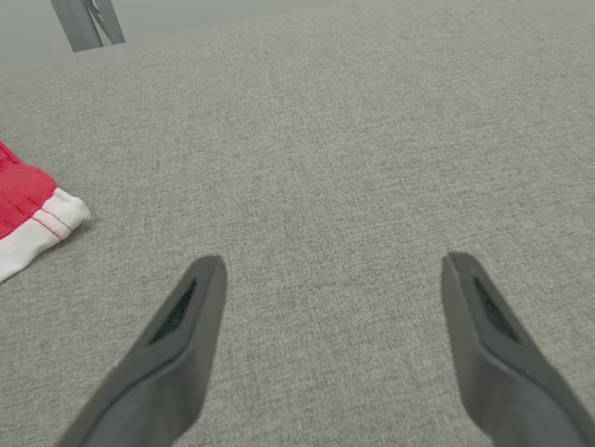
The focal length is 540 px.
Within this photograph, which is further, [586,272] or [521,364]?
[586,272]

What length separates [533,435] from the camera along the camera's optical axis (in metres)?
0.068

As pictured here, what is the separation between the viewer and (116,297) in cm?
19.6

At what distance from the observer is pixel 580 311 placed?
173 mm

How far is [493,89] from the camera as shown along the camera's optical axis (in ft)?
0.926

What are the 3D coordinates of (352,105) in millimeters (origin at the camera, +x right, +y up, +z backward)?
(29, 62, -281)

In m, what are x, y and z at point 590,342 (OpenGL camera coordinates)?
(0.093, -0.038, -0.164)

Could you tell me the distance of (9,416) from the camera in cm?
16.8

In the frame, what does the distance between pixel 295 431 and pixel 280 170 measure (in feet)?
0.397

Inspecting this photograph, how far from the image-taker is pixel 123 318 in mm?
189

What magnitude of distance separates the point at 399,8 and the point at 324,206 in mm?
252

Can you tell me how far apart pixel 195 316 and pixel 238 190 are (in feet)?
0.494

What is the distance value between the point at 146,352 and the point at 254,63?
283 millimetres

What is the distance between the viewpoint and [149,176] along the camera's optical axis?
250mm

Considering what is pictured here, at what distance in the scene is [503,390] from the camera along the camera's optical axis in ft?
0.252

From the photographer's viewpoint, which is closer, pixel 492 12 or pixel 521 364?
pixel 521 364

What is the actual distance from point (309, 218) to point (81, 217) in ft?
0.310

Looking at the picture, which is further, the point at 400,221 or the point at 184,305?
the point at 400,221

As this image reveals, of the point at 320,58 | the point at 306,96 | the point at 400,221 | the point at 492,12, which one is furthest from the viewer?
the point at 492,12

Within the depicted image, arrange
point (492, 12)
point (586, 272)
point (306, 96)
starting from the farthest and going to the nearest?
point (492, 12)
point (306, 96)
point (586, 272)

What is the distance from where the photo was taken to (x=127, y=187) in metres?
0.245

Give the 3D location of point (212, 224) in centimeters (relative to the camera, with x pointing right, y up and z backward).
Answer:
(-3.5, 0.0, -22.0)

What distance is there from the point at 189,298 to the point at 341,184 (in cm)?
14.6
